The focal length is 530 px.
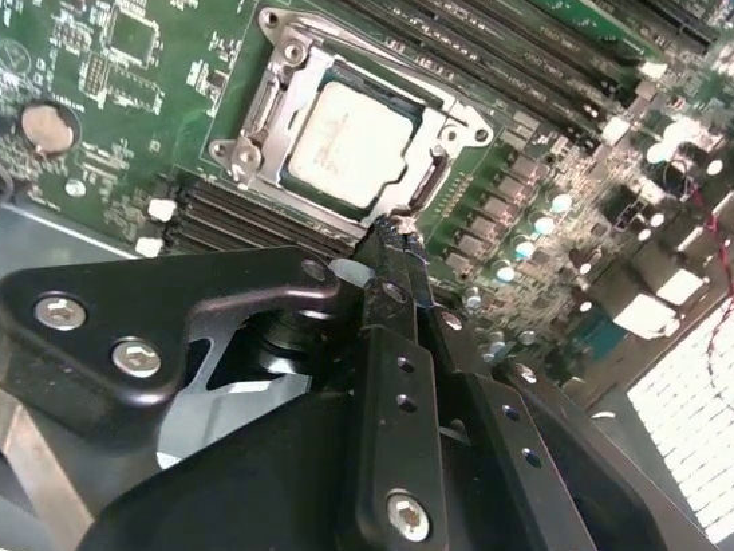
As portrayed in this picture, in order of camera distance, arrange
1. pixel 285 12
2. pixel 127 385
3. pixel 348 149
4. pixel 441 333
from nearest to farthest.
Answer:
pixel 127 385 < pixel 441 333 < pixel 285 12 < pixel 348 149

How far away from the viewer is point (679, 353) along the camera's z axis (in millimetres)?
231

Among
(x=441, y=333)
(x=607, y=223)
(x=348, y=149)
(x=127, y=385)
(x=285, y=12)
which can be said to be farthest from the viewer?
(x=607, y=223)

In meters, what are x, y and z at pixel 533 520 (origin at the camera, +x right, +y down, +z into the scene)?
(0.022, 0.032, 0.069)

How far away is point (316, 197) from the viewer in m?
0.232

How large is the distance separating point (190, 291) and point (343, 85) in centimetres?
14.2

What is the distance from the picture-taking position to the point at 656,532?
0.272 ft

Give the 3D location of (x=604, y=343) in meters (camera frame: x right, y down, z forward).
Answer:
(0.119, 0.034, 0.267)

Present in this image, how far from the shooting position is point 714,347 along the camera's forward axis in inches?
8.53

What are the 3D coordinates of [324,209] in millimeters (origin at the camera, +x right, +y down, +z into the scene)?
(-18, -28, 231)

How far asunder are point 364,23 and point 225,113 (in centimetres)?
6.6

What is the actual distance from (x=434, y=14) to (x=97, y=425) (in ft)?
0.600

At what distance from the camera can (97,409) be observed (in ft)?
0.209

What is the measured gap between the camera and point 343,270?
12.8 cm

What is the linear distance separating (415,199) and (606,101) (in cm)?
8.2

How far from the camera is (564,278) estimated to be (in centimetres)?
25.8

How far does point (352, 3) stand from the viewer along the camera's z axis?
193 mm

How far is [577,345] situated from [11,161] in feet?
0.927

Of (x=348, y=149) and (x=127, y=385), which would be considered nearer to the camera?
(x=127, y=385)

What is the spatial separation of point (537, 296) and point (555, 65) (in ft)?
0.358

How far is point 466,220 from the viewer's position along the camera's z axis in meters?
0.241

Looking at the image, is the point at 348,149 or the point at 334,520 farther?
the point at 348,149

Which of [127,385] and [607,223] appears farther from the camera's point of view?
[607,223]
